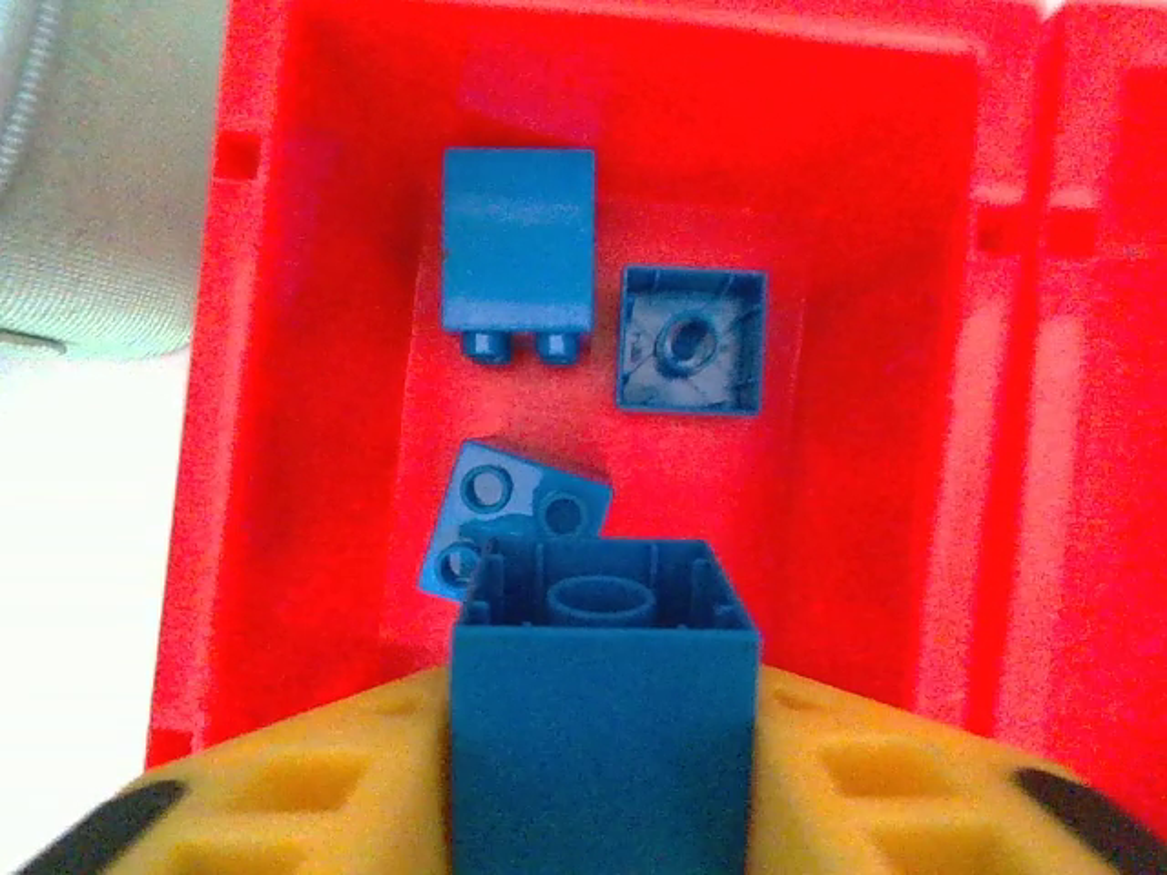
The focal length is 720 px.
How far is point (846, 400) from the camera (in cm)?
14.4
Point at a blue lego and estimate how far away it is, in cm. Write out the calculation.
Position in the image: (606, 666)
Edges: (451, 705), (753, 705)
Size in pixels = 753 - 451 = 302 px
Actual size ~ 3.1 cm
Distance from the camera = focal length * actual size / size in pixels = 720 * 3.1 / 302 = 7.4 cm
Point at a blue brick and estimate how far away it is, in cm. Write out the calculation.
Position in the image: (690, 323)
Edges: (620, 338), (762, 344)
Size in pixels = sqrt((762 - 620)**2 + (344 - 338)**2) = 142 px
Actual size ~ 3.1 cm
Distance from the camera = focal length * actual size / size in pixels = 720 * 3.1 / 142 = 15.7 cm
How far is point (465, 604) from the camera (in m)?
0.079
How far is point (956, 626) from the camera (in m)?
0.102
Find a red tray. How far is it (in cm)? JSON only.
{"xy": [938, 505], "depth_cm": 10.2}
